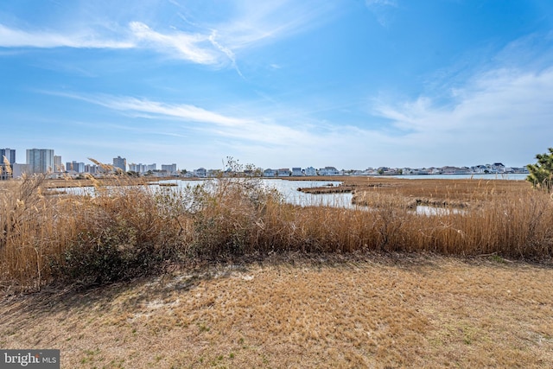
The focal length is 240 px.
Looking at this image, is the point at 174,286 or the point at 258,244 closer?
the point at 174,286

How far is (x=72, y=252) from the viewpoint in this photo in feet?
8.75

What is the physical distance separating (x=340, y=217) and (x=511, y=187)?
13.3 ft

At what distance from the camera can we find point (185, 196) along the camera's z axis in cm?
376

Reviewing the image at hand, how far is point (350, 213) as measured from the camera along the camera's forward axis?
423 centimetres

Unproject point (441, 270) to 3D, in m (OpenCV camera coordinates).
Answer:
(2.12, 1.11, 3.14)

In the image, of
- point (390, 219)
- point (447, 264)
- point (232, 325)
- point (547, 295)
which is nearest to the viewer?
point (232, 325)

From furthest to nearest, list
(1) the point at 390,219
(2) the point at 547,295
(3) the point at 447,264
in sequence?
1. (1) the point at 390,219
2. (3) the point at 447,264
3. (2) the point at 547,295

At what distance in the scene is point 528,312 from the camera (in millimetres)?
2148

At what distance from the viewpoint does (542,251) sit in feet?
12.6

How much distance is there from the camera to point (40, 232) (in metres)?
2.91

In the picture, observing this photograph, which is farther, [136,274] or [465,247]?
[465,247]

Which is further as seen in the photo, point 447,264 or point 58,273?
point 447,264

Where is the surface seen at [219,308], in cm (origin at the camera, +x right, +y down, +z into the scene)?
(-51, 111, 218)

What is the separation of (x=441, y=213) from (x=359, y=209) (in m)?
1.56

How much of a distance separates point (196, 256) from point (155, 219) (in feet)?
2.46

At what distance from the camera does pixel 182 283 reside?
8.91 ft

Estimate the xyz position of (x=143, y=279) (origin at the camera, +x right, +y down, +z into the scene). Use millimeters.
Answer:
(-1531, 1097, 2812)

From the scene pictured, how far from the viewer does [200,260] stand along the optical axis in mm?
3395

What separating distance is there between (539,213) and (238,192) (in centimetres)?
491

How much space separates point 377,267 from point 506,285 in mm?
1331

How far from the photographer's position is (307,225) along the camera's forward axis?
3.95 m

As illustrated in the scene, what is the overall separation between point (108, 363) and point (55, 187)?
3.31 metres
